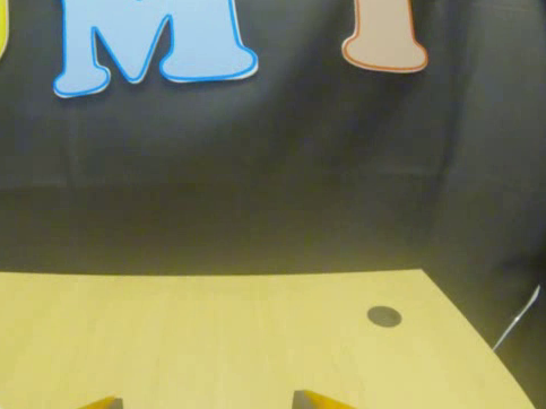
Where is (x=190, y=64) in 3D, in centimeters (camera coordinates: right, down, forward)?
(-11.3, -24.4, 50.7)

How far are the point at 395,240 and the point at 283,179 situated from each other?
0.770ft

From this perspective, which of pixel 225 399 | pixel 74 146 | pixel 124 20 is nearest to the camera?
pixel 225 399

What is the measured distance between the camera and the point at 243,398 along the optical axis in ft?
1.106

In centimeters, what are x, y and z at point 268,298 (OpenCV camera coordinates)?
(-0.4, 16.2, 53.9)

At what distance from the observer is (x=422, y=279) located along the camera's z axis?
0.616 meters

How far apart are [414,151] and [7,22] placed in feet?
2.483

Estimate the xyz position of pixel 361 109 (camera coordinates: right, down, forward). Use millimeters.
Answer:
(142, -169, 541)

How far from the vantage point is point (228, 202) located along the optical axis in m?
0.585

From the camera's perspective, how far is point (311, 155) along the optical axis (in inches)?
22.24

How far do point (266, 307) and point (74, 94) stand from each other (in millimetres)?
497

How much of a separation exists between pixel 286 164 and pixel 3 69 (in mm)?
540

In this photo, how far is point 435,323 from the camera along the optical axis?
0.485 meters

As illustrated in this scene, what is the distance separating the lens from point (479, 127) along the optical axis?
0.531 meters

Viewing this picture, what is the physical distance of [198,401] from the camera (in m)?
0.325

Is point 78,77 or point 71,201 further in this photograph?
point 71,201

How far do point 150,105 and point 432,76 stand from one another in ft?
1.499

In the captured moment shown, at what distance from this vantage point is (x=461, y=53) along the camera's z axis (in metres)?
0.504

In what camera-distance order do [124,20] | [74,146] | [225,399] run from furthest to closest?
[74,146] → [124,20] → [225,399]

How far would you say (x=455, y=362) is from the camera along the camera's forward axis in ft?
1.308

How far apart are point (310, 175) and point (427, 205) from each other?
0.218 m

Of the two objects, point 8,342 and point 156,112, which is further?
point 156,112
